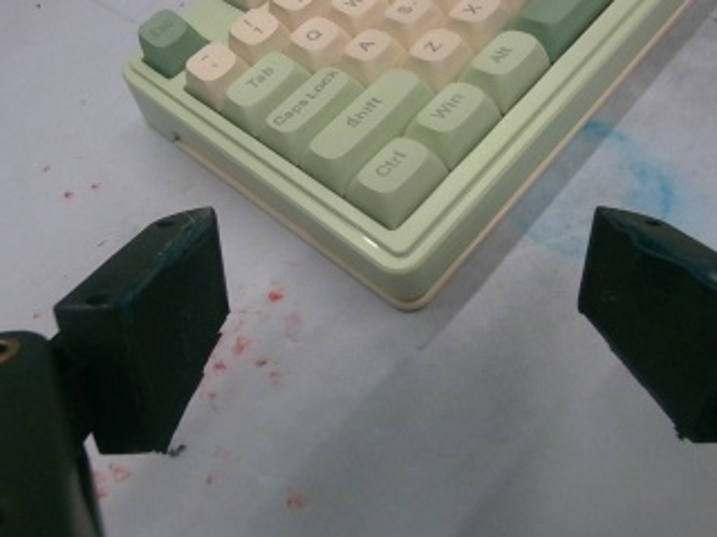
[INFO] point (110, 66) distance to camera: 0.239 meters
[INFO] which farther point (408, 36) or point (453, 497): point (408, 36)
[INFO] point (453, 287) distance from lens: 0.135 meters
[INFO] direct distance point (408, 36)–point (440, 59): 0.018 meters
